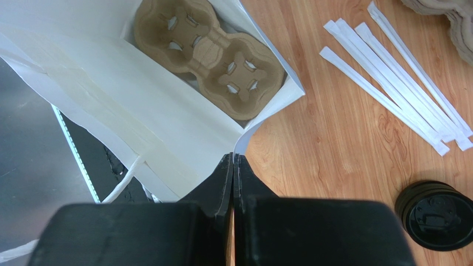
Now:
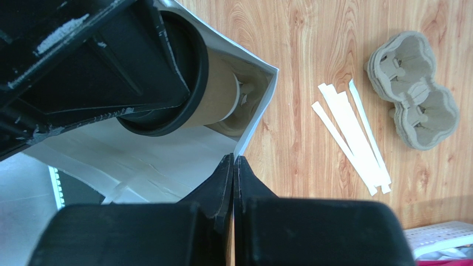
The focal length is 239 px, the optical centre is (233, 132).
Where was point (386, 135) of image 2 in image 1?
[450, 67]
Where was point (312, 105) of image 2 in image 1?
[321, 53]
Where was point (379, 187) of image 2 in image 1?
[452, 142]
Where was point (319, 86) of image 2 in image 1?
[325, 26]
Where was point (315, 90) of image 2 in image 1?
[321, 32]
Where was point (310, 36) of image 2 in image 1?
out of view
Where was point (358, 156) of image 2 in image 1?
[405, 105]
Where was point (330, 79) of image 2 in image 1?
[340, 12]
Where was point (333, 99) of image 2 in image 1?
[348, 38]
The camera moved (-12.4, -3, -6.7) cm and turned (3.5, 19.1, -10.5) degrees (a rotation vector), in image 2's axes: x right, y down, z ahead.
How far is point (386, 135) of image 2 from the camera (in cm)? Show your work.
Same point in image 1: (450, 67)
Lens distortion: small
Without the rotation = (450, 67) rotated by (-3.5, -19.1, 10.5) degrees = (339, 119)
Shift in x = 339 − 386 = -47 px
Pixels from centre = 339 − 233 = 106 px
Depth = (focal length × move right − pixels from centre × move ahead) ÷ shift = (239 × (-12.4) − 106 × (-6.7)) ÷ (-47) = (-2963.6 − (-710.2)) ÷ (-47) = -2253.4 ÷ (-47) = 47.9 cm
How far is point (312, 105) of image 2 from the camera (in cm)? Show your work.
Same point in image 1: (321, 53)
Lens distortion: small
Without the rotation = (321, 53) rotated by (-3.5, -19.1, 10.5) degrees = (248, 83)
Shift in x = 248 − 312 = -64 px
Pixels from centre = 248 − 233 = 15 px
Depth = (focal length × move right − pixels from centre × move ahead) ÷ shift = (239 × (-12.4) − 15 × (-6.7)) ÷ (-64) = (-2963.6 − (-100.5)) ÷ (-64) = -2863.1 ÷ (-64) = 44.7 cm
